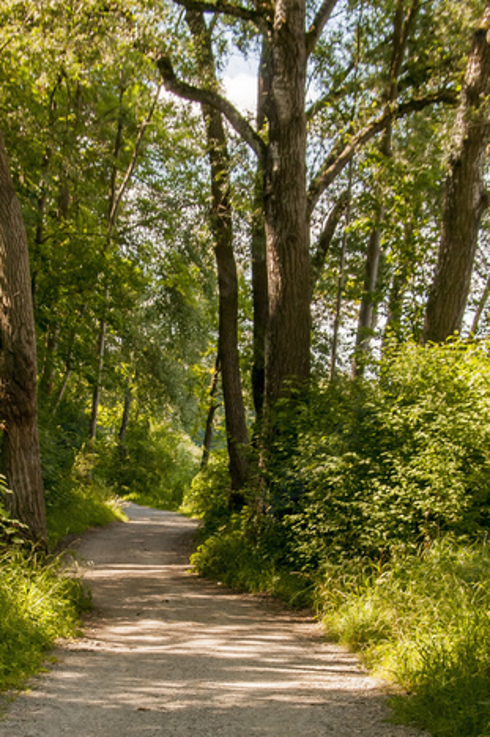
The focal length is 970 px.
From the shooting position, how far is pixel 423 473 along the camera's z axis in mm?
10187

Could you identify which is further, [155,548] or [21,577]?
[155,548]

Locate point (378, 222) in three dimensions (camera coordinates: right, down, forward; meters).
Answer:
(2.38, -2.58, 18.24)

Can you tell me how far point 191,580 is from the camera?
15.3 meters

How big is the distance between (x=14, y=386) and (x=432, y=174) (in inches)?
455

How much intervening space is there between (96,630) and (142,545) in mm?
10733

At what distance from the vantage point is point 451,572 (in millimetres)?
8637

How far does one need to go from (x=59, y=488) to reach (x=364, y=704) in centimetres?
1506

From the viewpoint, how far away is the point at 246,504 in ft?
52.0

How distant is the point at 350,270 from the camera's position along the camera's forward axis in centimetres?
2598

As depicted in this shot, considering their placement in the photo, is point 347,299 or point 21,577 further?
point 347,299

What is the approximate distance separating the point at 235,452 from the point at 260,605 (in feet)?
23.4

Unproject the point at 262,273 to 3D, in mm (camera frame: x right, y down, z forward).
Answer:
(300, -1783, 19014)

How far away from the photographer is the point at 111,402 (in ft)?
158

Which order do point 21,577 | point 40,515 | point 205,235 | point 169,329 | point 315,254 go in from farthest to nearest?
point 169,329 > point 315,254 > point 205,235 > point 40,515 > point 21,577

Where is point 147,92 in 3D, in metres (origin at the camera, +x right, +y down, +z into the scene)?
(-2.34, -6.41, 23.55)

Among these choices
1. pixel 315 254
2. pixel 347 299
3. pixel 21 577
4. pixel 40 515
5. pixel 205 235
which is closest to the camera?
pixel 21 577

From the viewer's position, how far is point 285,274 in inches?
565

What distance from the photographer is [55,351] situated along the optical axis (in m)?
26.4

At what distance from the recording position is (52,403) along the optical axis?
2515 centimetres

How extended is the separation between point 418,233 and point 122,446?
23108 mm

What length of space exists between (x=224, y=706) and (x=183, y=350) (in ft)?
89.3

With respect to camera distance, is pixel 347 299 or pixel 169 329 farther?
pixel 169 329
